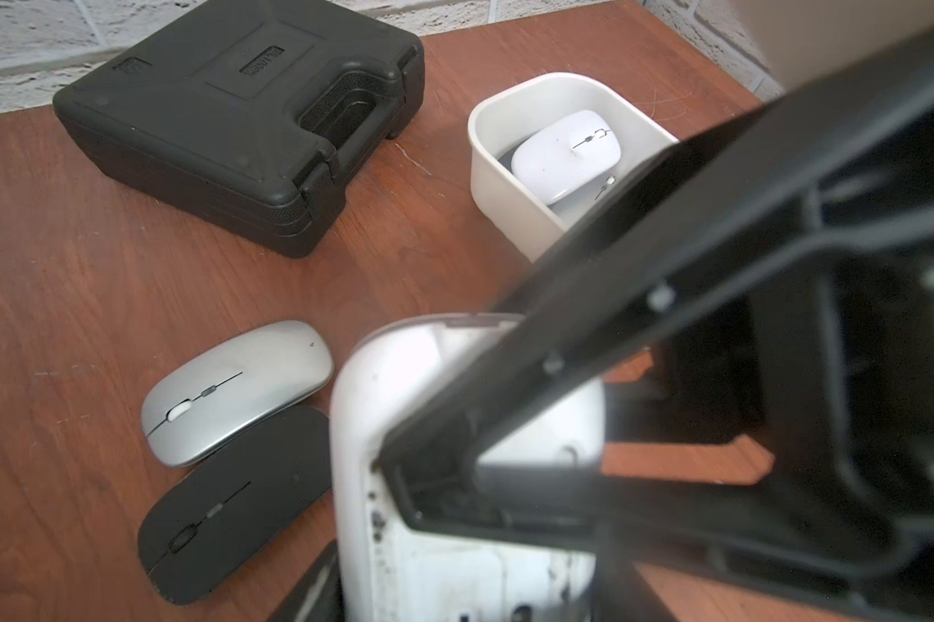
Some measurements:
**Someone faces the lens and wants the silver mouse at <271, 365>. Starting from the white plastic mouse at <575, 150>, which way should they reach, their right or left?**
Right

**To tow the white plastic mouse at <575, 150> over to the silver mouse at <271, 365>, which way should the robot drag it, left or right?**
Left

